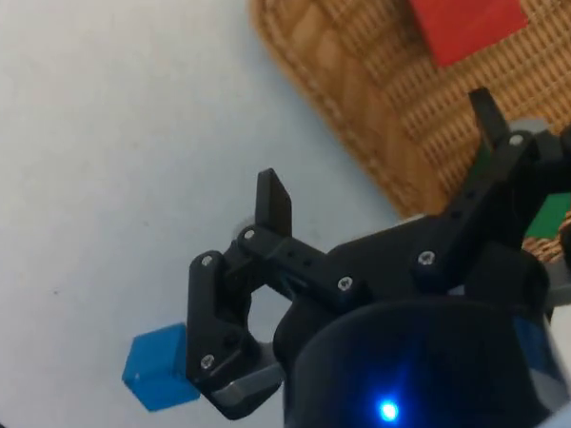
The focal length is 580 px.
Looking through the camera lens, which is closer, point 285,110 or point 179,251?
point 285,110

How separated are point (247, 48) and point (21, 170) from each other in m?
0.194

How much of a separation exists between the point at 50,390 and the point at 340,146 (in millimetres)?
384

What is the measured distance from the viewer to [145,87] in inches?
15.55

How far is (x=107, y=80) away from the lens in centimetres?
39.3

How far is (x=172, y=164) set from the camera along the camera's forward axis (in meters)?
0.429

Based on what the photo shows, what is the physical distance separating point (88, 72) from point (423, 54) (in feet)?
0.715

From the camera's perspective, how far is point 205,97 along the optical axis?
399 millimetres

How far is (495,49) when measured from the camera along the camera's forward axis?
0.363m

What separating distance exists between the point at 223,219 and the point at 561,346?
0.339 meters

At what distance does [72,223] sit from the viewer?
460 millimetres

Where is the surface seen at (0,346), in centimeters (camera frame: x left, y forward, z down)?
(26.3, 54.1, 12.3)

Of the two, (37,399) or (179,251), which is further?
(37,399)

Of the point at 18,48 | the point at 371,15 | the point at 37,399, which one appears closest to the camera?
the point at 371,15

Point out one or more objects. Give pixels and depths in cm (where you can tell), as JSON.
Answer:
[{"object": "green block", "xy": [548, 217]}, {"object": "blue block", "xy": [159, 369], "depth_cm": 48.5}, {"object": "red block", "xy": [465, 17], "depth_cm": 29.3}, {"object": "wicker basket", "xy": [341, 90], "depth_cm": 34.4}]

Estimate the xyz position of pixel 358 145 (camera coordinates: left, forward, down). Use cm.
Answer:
(-4.3, 34.5, -4.1)

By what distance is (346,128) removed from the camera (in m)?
0.340

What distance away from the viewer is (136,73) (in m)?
0.390
